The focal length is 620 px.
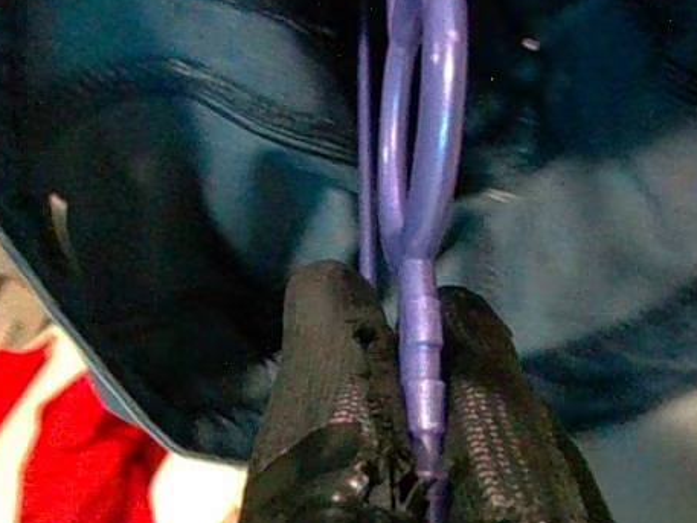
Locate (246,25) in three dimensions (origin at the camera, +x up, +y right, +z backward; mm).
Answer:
(65, -28, -167)

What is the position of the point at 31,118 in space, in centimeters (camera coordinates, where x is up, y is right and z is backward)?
(3.7, -8.1, -15.6)

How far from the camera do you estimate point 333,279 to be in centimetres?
8.2

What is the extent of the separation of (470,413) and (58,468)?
0.348 metres

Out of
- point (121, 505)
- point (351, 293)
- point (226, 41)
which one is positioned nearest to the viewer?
point (351, 293)

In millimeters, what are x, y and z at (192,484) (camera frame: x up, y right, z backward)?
(-112, -79, -312)

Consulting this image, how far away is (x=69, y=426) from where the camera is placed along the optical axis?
36.7cm

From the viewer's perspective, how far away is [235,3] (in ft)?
0.539

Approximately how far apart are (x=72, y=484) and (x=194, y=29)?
0.862 ft

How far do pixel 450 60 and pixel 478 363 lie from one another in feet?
0.111

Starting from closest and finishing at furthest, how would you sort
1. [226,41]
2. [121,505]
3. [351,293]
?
[351,293], [226,41], [121,505]

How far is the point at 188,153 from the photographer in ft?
0.590

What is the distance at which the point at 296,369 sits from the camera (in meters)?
0.068

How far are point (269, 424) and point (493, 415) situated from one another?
0.076 feet

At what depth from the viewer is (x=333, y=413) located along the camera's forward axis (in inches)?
2.39

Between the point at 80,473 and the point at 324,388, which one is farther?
the point at 80,473

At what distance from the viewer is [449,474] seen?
0.062 metres

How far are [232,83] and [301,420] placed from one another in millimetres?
133

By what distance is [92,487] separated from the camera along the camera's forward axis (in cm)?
31.6

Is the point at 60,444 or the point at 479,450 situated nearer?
the point at 479,450

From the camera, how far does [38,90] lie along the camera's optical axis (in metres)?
0.155
